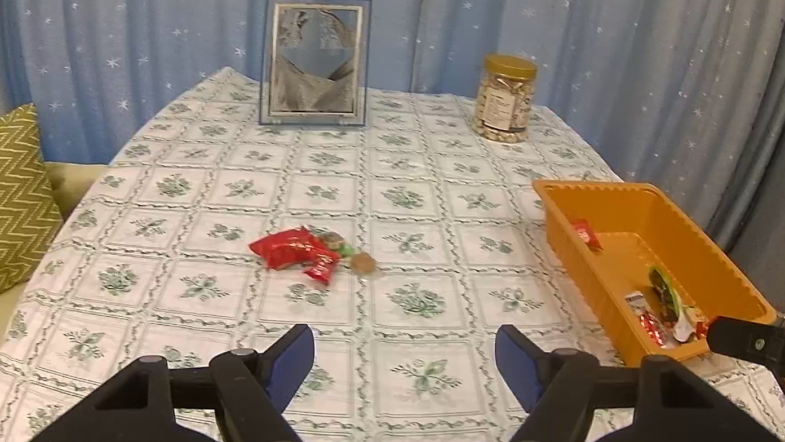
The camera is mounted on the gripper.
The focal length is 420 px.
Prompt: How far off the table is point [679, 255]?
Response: 28 millimeters

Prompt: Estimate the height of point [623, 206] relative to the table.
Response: 40 millimeters

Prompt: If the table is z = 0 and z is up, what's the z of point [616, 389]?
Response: 212 millimeters

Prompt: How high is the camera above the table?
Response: 285 millimeters

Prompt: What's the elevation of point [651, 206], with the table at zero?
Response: 46 millimeters

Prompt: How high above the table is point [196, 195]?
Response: 0 millimeters

